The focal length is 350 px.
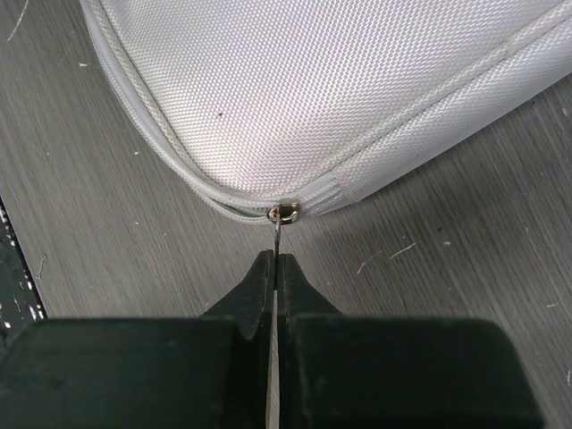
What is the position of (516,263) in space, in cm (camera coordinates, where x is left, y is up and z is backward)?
(-13.1, -2.5, -19.4)

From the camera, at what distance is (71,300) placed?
0.267 m

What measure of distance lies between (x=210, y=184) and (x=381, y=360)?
113mm

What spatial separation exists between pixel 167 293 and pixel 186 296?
15 millimetres

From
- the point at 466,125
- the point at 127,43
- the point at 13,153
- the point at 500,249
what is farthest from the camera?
the point at 13,153

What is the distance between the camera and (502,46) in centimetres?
11.1

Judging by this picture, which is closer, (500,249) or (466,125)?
(466,125)

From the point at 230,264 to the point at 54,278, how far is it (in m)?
0.148

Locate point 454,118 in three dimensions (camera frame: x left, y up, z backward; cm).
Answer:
(-5.8, 3.4, -11.7)

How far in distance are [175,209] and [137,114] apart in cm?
10.7

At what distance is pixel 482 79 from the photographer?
11.4 centimetres

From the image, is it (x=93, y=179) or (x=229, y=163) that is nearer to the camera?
(x=229, y=163)

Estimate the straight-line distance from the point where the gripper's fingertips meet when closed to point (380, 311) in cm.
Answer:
9.7

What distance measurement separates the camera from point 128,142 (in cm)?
24.8

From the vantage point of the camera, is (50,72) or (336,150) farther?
(50,72)

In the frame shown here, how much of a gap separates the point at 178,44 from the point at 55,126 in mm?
182

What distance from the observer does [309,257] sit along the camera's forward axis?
0.221 meters

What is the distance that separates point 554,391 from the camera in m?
0.193

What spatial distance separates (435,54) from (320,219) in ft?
0.396

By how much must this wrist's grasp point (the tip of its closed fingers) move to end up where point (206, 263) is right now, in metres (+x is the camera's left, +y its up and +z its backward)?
(0.049, -0.013, -0.089)

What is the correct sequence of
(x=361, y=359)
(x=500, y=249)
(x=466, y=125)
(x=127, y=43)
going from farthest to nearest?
(x=500, y=249) → (x=127, y=43) → (x=466, y=125) → (x=361, y=359)

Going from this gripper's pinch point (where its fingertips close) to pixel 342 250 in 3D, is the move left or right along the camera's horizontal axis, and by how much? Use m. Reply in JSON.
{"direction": "right", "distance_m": 0.040}

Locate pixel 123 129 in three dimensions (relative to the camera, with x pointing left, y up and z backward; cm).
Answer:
(11.2, 6.4, -24.8)

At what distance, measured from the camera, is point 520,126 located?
0.190m

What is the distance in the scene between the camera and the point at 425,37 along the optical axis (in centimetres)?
11.4

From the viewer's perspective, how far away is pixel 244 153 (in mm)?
131

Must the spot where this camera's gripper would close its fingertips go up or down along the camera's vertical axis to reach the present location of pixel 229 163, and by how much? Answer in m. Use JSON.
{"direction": "up", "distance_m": 0.039}
